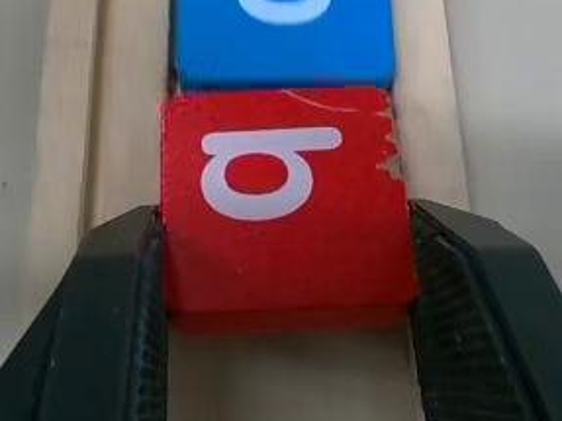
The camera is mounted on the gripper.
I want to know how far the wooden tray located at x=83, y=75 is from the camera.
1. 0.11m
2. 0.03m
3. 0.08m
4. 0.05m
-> 1
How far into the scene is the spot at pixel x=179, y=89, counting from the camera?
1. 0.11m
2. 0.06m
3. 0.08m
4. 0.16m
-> 1
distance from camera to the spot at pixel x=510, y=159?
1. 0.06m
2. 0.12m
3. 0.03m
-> 2
